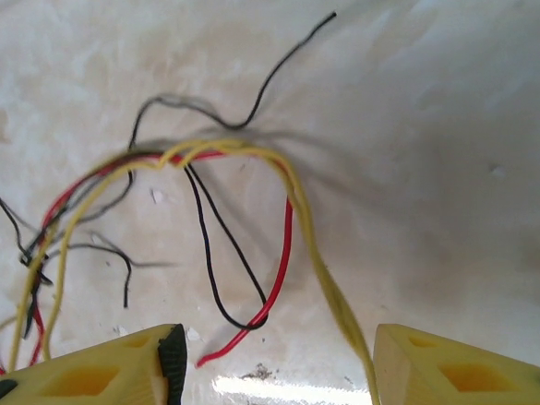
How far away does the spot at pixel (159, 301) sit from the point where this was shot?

~189 mm

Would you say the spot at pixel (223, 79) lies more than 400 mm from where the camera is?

no

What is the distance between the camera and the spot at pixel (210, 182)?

~178 mm

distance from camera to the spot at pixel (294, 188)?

~158 mm

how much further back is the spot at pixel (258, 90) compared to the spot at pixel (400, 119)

~27 mm

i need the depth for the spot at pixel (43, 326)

~228 mm

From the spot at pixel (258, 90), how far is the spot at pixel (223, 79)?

~20 mm

